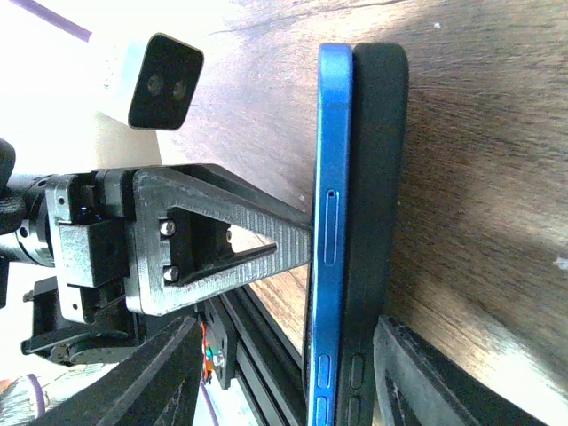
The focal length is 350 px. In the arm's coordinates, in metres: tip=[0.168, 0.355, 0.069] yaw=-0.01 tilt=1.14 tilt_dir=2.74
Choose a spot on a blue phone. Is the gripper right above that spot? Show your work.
Blue phone: pixel (335, 57)
Going straight down, the gripper lands at: (428, 307)
Gap right in the image ~ 0.017 m, ignoring height (the point only appears left of the landing spot because of the viewpoint)
Gap up in the image ~ 0.070 m
Image right, in the arm's axes = (cos(yaw), sin(yaw)) = (cos(-0.01), sin(-0.01)) = (1.000, -0.010)
Image up, in the arm's axes = (-sin(yaw), cos(yaw)) = (0.010, 1.000)
Move = gap right * image right + gap up * image up = 0.017 * (1.000, -0.010) + 0.070 * (0.010, 1.000) = (0.018, 0.070) m
Goal = tip + move = (0.168, 0.355) + (0.018, 0.070) = (0.186, 0.425) m
Distance to move = sqrt(0.018**2 + 0.070**2) = 0.072 m
Lined up (within 0.02 m)? 0.072 >= 0.02, so no
